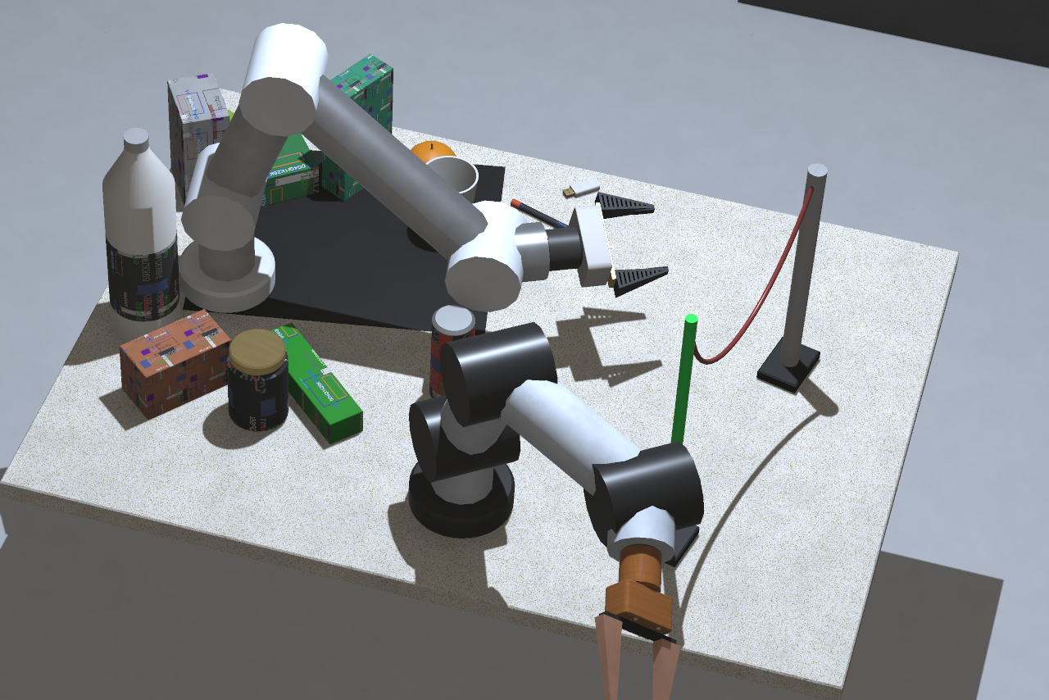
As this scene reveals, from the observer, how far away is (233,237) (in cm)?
397.0

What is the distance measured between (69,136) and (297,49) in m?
1.49

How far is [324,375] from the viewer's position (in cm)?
393.7

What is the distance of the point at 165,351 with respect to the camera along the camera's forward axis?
389.7cm

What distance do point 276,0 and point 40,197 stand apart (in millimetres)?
630

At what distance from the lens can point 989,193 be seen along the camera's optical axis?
523.2cm

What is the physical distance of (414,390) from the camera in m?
3.98

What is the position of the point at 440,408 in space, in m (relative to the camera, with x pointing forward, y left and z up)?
(3.723, 0.098, -0.069)

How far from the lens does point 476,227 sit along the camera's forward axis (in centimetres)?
387.8

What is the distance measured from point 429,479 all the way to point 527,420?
0.27 meters

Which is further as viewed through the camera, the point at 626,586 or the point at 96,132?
the point at 96,132

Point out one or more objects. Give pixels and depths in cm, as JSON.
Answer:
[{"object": "box", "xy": [174, 364], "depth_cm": 388.2}, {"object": "bottle", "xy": [141, 240], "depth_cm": 388.4}]

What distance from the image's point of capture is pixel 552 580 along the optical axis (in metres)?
3.77

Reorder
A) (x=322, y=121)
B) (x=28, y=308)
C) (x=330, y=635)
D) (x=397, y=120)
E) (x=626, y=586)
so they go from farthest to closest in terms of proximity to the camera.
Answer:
1. (x=397, y=120)
2. (x=28, y=308)
3. (x=330, y=635)
4. (x=322, y=121)
5. (x=626, y=586)

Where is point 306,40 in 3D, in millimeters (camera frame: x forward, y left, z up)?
(3838, 263, 373)

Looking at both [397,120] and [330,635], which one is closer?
[330,635]

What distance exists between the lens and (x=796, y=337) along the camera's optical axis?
3.98 m

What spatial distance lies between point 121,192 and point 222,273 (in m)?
0.24
